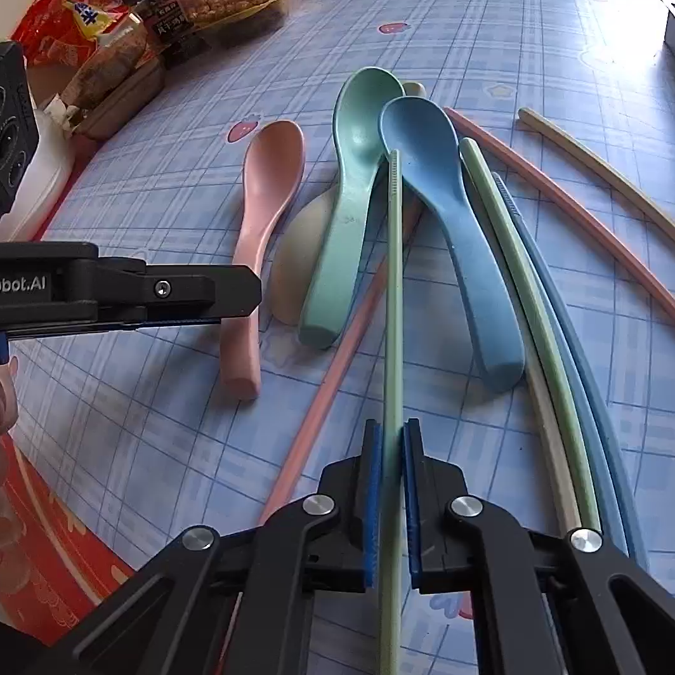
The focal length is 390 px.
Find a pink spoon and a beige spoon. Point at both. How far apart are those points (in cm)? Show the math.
Pink spoon: pixel (259, 231), depth ~ 16.9 cm
Beige spoon: pixel (297, 262), depth ~ 15.1 cm
Difference in the image plane ~ 3.0 cm
Depth difference = 16.9 - 15.1 = 1.8 cm
Total distance = sqrt(difference in the image plane**2 + depth difference**2) = sqrt(3.0**2 + 1.8**2) = 3.5 cm
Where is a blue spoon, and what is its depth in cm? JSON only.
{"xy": [455, 226], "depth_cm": 13.9}
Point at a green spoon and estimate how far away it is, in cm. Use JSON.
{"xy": [350, 187], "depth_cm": 15.5}
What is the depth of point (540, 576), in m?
0.065
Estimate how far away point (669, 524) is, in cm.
9.7
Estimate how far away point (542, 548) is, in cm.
7.0
